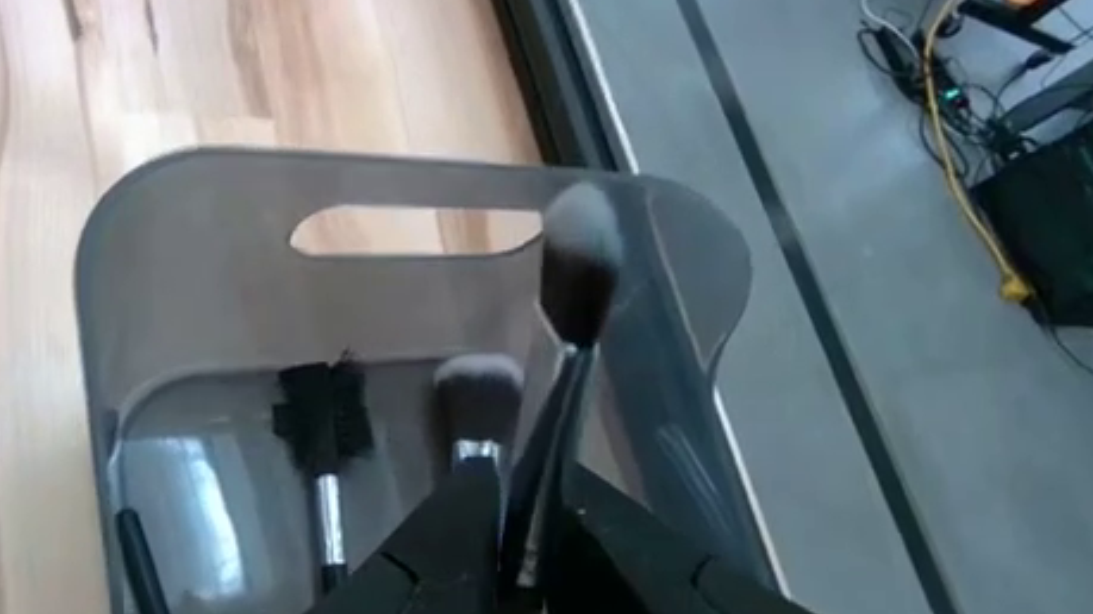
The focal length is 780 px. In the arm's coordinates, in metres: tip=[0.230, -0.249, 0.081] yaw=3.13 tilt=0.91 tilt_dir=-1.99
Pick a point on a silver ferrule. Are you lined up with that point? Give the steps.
Silver ferrule: pixel (329, 486)
Where the gripper would land, going straight down: (313, 585)
Offset right in the image ≈ 0.001 m
Offset up in the image ≈ 0.023 m
Image right, in the arm's axes = (cos(yaw), sin(yaw)) = (cos(3.13), sin(3.13)) = (-1.000, 0.012)
Image up, in the arm's axes = (-sin(yaw), cos(yaw)) = (-0.012, -1.000)
Move = offset right × image right + offset up × image up = 0.001 × (-1.000, 0.012) + 0.023 × (-0.012, -1.000) = (-0.001, -0.023) m
New position = tip + move = (0.230, -0.249) + (-0.001, -0.023) = (0.229, -0.272) m
Distance to move = √((-0.001)² + (-0.023)²) = 0.023 m
Lined up (within 0.02 m)? 0.023 ≥ 0.02, so no
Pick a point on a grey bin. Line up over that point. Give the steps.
Grey bin: pixel (213, 308)
Where the gripper would land, going straight down: (313, 585)
Offset right in the image ≈ -0.036 m
Offset up in the image ≈ 0.055 m
Image right, in the arm's axes = (cos(yaw), sin(yaw)) = (cos(3.13), sin(3.13)) = (-1.000, 0.012)
Image up, in the arm's axes = (-sin(yaw), cos(yaw)) = (-0.012, -1.000)
Move = offset right × image right + offset up × image up = -0.036 × (-1.000, 0.012) + 0.055 × (-0.012, -1.000) = (0.035, -0.055) m
New position = tip + move = (0.230, -0.249) + (0.035, -0.055) = (0.265, -0.304) m
Distance to move = √(0.035² + (-0.055)²) = 0.065 m
Lined up to begin with (within 0.02 m)? 0.065 ≥ 0.02, so no
